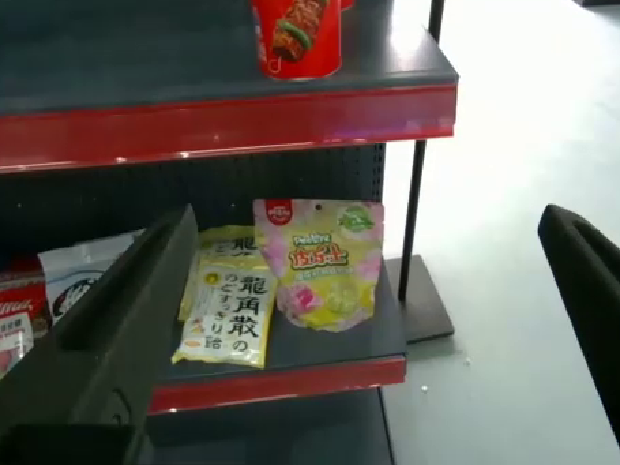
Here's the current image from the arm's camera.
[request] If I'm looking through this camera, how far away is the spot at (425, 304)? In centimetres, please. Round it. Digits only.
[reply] 135
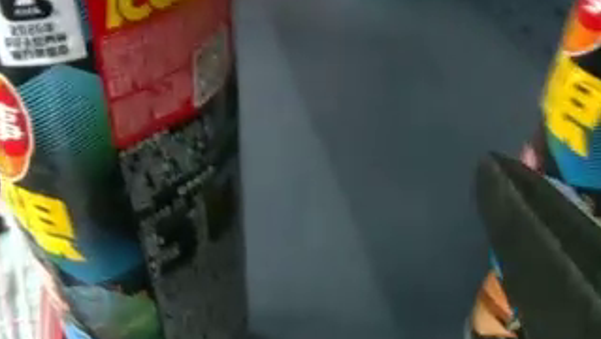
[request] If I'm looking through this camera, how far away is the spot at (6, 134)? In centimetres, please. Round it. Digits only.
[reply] 13
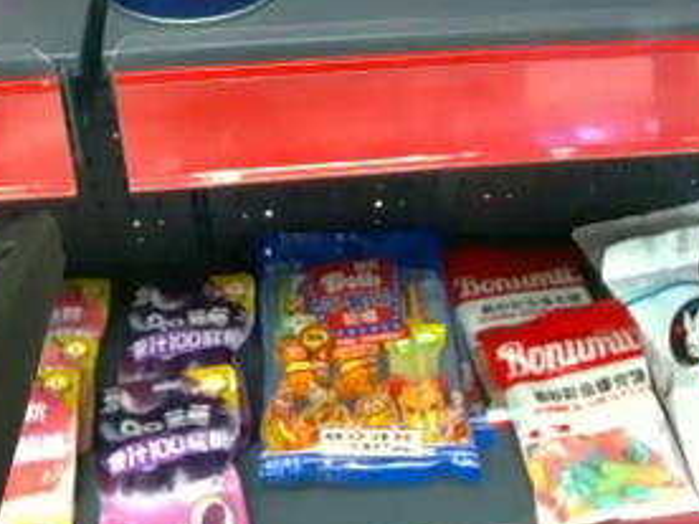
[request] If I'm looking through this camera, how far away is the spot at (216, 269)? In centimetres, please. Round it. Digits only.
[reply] 76
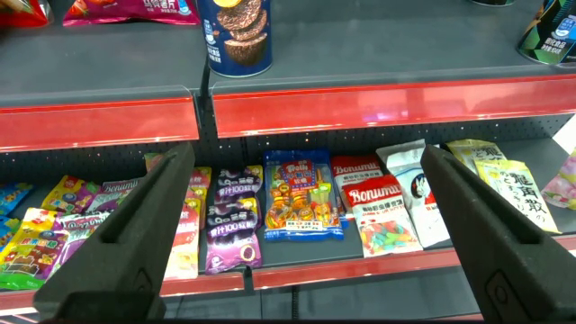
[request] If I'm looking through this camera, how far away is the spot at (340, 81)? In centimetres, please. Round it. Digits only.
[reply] 28
